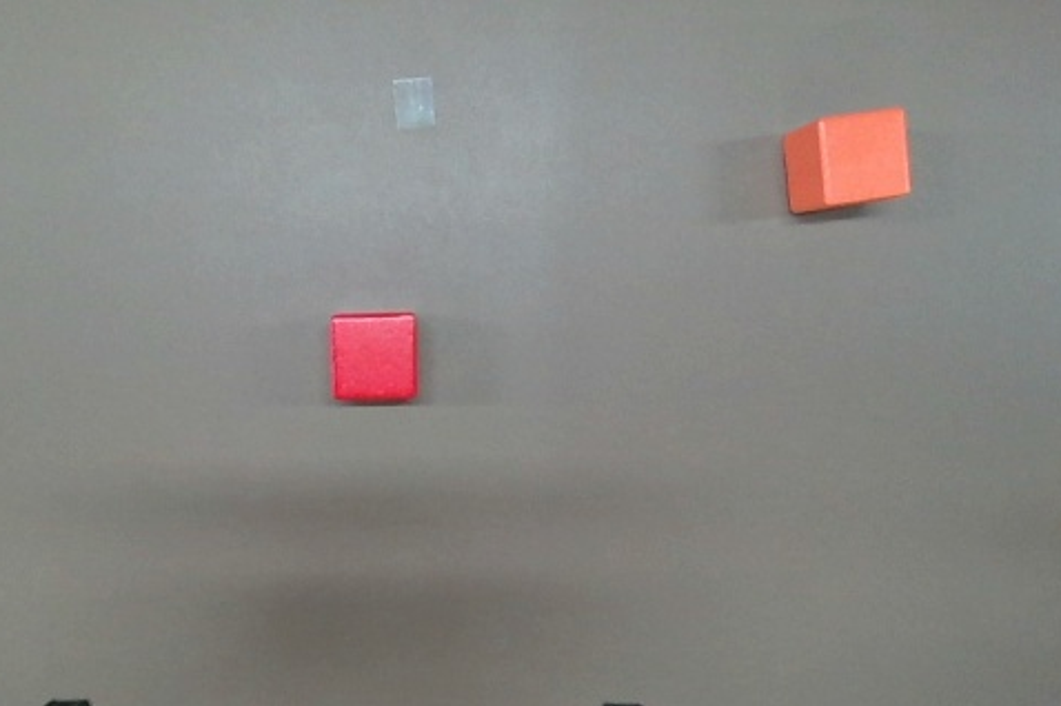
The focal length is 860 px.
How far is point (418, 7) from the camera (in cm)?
51.8
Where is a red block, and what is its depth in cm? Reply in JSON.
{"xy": [376, 345], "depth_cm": 50.2}
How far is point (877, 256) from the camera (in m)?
0.534
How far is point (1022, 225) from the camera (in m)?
0.531
